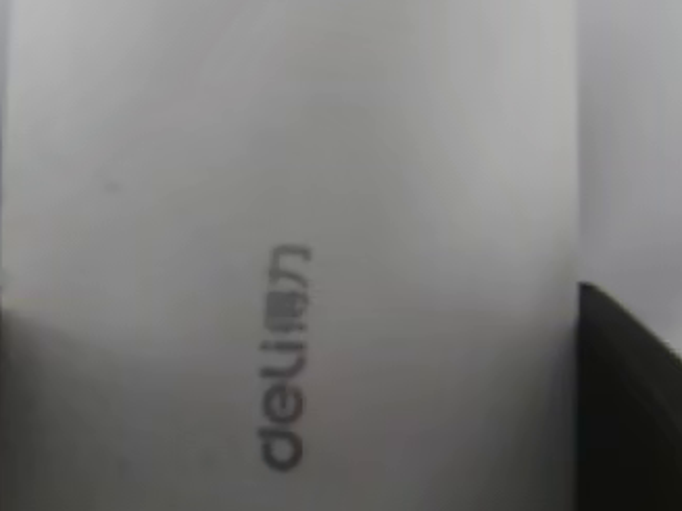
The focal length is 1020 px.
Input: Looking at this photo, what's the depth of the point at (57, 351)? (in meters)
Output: roughly 0.105 m
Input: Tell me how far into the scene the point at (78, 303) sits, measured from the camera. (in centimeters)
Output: roughly 10.4 cm
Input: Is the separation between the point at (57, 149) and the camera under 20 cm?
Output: yes
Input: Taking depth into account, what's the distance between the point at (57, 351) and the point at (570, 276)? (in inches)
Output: roughly 2.1 in
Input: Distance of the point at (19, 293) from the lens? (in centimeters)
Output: roughly 10.5 cm
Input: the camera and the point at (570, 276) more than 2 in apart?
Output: yes
